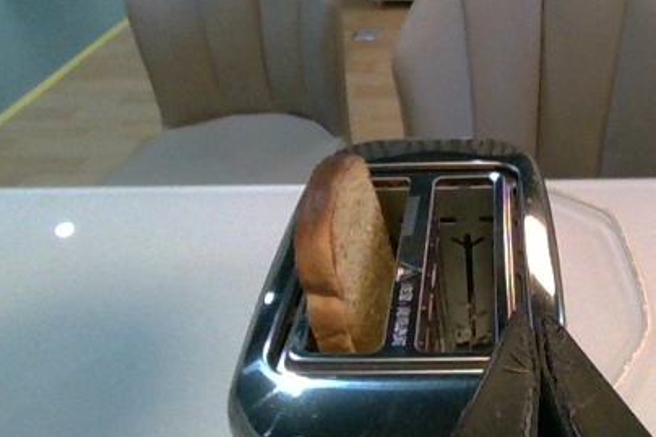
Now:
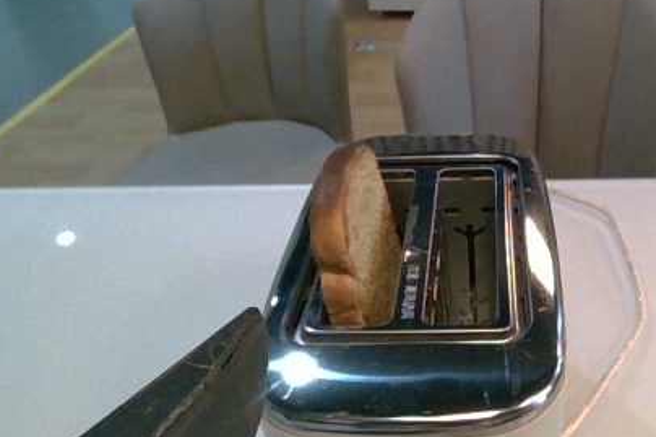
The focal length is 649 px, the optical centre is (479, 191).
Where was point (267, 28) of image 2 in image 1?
[262, 20]
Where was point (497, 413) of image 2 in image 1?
out of view
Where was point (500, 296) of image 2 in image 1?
[499, 313]
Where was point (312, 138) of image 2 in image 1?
[309, 132]
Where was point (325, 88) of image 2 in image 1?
[322, 81]
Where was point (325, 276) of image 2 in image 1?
[311, 299]
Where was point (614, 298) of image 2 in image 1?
[618, 305]
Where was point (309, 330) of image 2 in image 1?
[294, 358]
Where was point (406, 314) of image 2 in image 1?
[398, 340]
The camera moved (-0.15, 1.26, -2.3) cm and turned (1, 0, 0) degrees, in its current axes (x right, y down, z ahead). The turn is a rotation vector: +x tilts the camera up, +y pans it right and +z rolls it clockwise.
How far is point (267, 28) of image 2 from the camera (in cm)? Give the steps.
Same point in image 1: (262, 20)
Lens distortion: small
Corrected for the turn = (262, 20) rotated by (-1, 0, 0) degrees = (263, 32)
Parallax in x = 263 - 267 = -4 px, too small to triangulate
Depth: about 141.5 cm
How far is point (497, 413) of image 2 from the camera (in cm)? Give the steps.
Same point in image 1: out of view, so can't triangulate
Depth: about 27.7 cm
